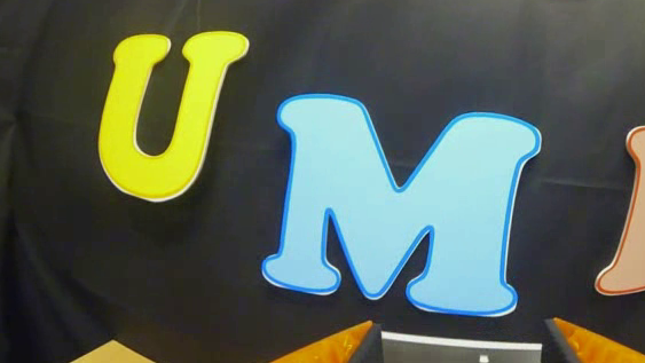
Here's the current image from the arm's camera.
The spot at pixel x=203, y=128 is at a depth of 51.0 cm.
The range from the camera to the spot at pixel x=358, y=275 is 45.2 cm.
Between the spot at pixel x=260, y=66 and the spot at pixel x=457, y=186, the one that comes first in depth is the spot at pixel x=457, y=186.
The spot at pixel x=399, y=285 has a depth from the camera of 43.9 cm.
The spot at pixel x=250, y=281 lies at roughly 51.4 cm from the camera.
